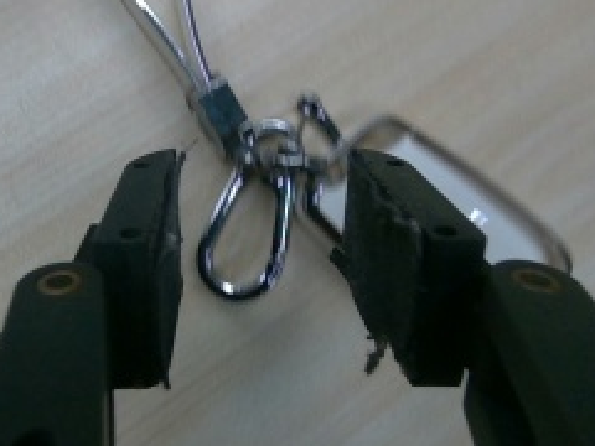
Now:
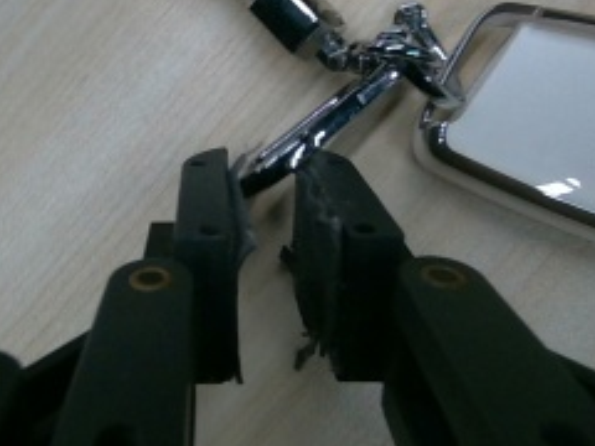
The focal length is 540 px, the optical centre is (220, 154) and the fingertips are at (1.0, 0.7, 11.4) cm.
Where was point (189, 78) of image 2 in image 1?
[69, 82]
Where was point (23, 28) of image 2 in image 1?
out of view
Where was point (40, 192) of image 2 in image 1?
out of view
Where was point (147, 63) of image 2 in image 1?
[36, 57]
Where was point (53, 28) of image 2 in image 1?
out of view
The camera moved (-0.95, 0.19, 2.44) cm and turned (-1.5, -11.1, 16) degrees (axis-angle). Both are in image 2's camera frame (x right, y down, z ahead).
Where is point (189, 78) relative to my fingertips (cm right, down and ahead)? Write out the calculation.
Same point in image 1: (69, 82)
Lens distortion: small
With the camera's turn undone = (69, 82) rotated by (1.5, 11.1, -16) degrees = (160, 99)
Disparity in x = 160 - 189 = -29 px
Pixels from centre = 160 - 220 = -60 px
Depth = (focal length * move right - pixels from centre * move ahead) / disparity = (540 * (-0.95) - (-60) * 2.44) / (-29) = (-513 - (-146.4)) / (-29) = -366.6 / (-29) = 12.6 cm
Right of the camera = (x - centre x) * depth / focal length = (189 - 220) * 12.6 / 540 = -0.7 cm
Down from the camera = (y - centre y) * depth / focal length = (78 - 154) * 12.6 / 540 = -1.8 cm
Offset = (right, down, depth) - fingertips = (-0.7, -1.8, 12.6) - (1.0, 0.7, 11.4) = (-1.7, -2.5, 1.2) cm
Would the fingertips close on that exact spot? no
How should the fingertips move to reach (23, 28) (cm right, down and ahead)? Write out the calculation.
Same point in image 1: out of view, so can't triangulate
Depth by eye: about 12.2 cm
Right of the camera = (x - centre x) * depth / focal length = (23 - 220) * 12.2 / 540 = -4.5 cm
Down from the camera = (y - centre y) * depth / focal length = (28 - 154) * 12.2 / 540 = -2.8 cm
Offset = (right, down, depth) - fingertips = (-4.5, -2.8, 12.2) - (1.0, 0.7, 11.4) = (-5.5, -3.5, 0.8) cm
Would the fingertips close on that exact spot? no
